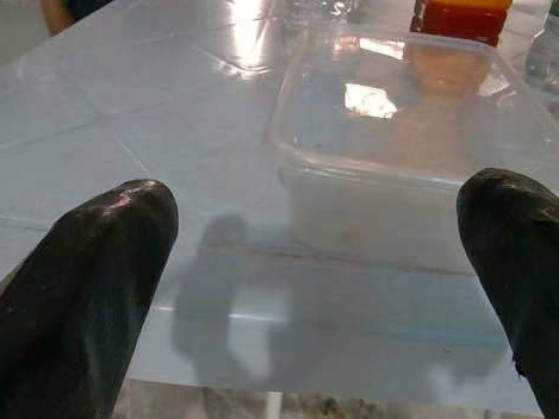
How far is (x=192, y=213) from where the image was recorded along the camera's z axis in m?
0.203

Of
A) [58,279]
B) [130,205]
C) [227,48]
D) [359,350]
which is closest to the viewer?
[58,279]

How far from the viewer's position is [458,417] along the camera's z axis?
0.932 m

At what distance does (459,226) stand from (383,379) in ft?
0.299

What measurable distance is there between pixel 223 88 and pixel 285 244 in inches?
6.56

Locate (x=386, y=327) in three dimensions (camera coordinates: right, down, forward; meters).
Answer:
(0.036, 0.040, 0.165)

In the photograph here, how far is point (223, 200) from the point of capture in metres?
0.212

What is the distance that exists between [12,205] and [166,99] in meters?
0.125

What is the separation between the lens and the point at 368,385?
0.587 ft

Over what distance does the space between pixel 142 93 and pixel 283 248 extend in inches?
6.57

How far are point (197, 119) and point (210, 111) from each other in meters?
0.015

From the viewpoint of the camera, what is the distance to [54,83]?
30.3 centimetres

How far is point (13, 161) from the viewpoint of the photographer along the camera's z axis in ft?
0.741

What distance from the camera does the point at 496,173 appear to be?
0.098 metres

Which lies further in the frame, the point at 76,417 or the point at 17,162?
the point at 17,162

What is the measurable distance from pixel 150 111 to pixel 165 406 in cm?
77.0

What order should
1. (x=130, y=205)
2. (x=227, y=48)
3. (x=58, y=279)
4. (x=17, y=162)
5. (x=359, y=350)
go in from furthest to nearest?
(x=227, y=48)
(x=17, y=162)
(x=359, y=350)
(x=130, y=205)
(x=58, y=279)

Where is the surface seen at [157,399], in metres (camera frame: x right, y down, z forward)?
(-0.225, 0.351, 0.922)

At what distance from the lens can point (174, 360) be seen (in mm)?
175

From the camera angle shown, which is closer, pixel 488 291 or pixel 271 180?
pixel 488 291

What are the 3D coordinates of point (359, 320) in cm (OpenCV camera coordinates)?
(2.7, 3.7, 16.6)

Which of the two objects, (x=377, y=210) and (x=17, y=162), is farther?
(x=17, y=162)

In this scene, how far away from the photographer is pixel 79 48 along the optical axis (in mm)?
363
